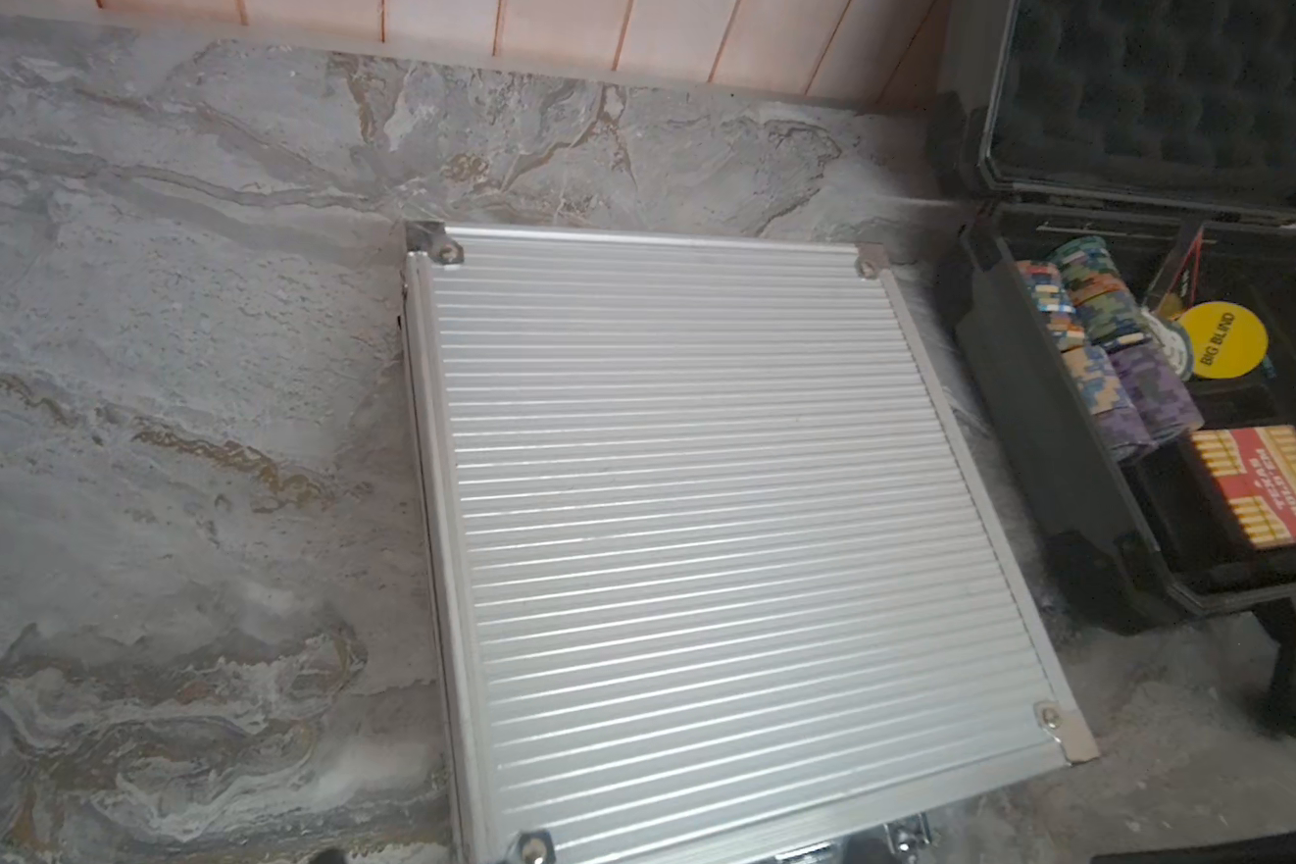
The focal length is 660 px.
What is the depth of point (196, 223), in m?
0.275
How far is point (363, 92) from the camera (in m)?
0.326
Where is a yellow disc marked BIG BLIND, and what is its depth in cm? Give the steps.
Pixel: (1221, 339)
Opposite edges: (1214, 302), (1238, 376)
Size in the image = √((1238 − 1214)² + (376 − 302)²) = 78 px
Actual size ≈ 4.5 cm
Depth = focal length × actual size / size in the image = 660 × 4.5 / 78 = 38.1 cm
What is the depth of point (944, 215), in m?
0.416
